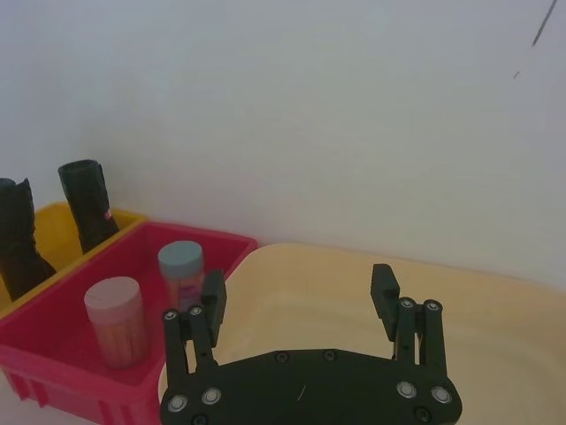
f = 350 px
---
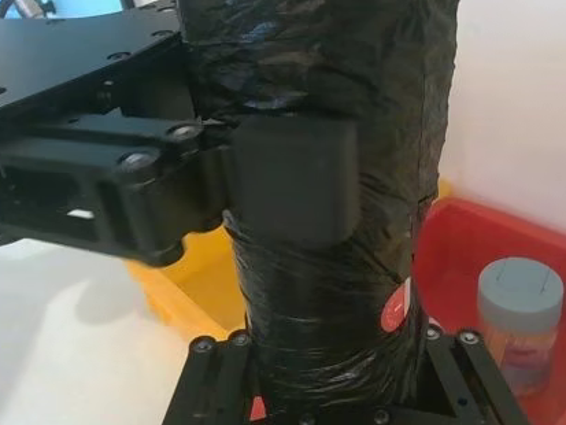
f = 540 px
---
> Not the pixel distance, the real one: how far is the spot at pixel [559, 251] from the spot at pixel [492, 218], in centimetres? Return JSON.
{"answer_cm": 6}
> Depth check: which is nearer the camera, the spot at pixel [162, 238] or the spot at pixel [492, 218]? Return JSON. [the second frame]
{"answer": "spot at pixel [162, 238]"}
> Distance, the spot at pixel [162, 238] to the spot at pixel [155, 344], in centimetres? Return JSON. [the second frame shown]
{"answer_cm": 39}
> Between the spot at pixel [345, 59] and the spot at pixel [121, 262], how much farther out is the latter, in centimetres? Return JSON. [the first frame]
{"answer_cm": 11}
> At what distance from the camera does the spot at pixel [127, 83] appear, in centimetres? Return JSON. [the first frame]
{"answer_cm": 43}
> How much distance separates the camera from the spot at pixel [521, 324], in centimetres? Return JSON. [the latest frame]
{"answer_cm": 31}
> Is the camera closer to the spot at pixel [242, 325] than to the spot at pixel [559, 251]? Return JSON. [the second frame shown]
{"answer": false}
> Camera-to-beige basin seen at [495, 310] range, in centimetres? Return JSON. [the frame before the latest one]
{"answer_cm": 37}
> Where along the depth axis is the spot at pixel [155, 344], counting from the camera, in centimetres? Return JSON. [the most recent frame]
{"answer_cm": 45}
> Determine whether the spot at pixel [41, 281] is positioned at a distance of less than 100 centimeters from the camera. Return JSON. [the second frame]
{"answer": true}
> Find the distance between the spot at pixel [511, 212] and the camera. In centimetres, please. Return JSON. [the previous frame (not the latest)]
{"answer_cm": 34}
